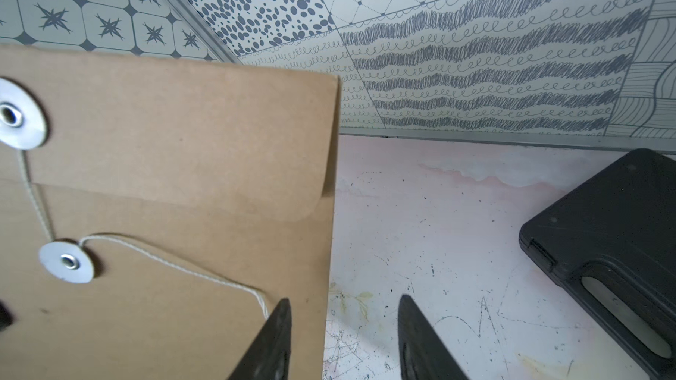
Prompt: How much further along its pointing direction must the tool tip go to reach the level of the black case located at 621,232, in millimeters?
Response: 166 mm

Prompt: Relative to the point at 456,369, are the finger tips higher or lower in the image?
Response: higher

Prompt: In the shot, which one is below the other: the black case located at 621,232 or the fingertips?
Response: the fingertips

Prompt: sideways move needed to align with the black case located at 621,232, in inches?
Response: right: 12.6 in

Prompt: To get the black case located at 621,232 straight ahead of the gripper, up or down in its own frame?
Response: down

